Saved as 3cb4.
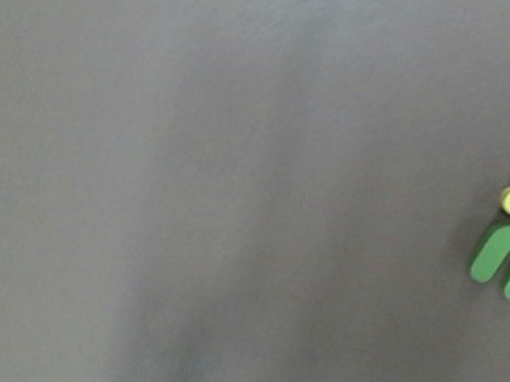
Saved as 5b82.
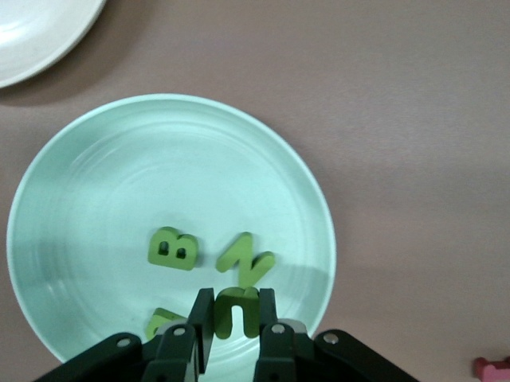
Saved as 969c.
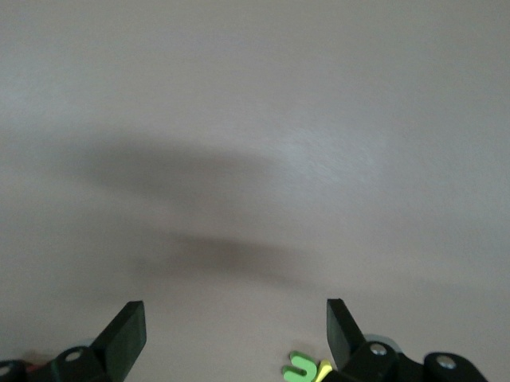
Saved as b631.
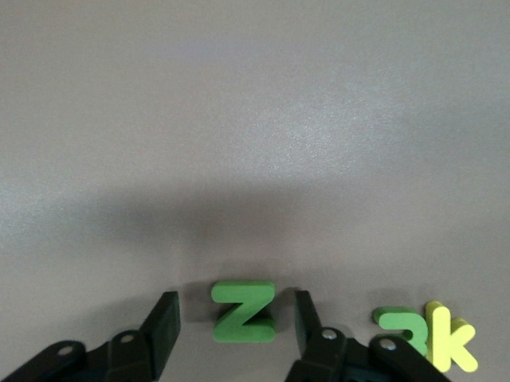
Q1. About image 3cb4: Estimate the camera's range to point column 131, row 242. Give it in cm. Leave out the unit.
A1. 25.8

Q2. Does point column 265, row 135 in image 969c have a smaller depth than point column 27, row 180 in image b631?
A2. no

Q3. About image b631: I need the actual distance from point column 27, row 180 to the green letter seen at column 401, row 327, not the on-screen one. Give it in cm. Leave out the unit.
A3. 20.4

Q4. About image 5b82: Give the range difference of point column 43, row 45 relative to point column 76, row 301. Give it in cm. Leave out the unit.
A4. -2.8

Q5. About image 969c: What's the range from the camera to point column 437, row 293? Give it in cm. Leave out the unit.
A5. 25.4

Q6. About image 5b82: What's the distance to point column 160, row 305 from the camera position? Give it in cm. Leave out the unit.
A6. 21.7

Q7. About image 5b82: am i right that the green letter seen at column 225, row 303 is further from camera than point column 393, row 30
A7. no

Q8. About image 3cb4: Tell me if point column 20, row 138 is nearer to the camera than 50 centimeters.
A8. yes

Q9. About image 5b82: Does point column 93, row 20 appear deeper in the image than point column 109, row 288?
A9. no

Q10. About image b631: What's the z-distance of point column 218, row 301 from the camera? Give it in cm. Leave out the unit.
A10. 15.3

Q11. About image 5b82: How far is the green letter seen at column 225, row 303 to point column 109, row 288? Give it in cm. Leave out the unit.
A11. 11.4

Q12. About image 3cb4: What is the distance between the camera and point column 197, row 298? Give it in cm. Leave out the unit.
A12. 25.9

